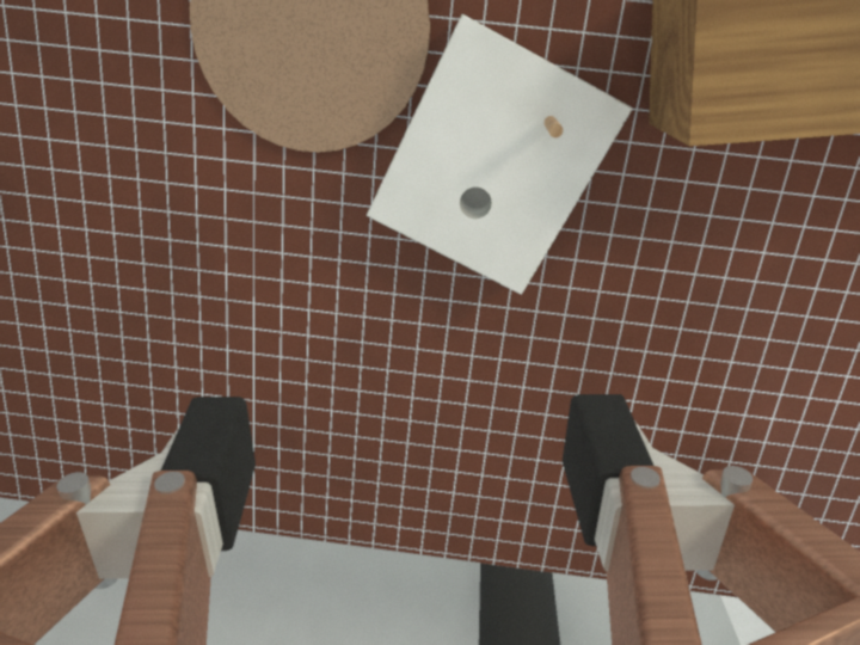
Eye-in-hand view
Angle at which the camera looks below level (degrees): 67°
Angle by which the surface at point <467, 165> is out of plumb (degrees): 90°
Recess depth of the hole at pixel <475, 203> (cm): 1.9 centimeters
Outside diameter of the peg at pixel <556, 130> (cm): 0.5 centimeters
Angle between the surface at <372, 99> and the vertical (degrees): 90°
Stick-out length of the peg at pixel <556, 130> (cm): 2.6 centimeters
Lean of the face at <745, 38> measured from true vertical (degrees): 90°
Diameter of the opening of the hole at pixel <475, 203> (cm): 1.3 centimeters
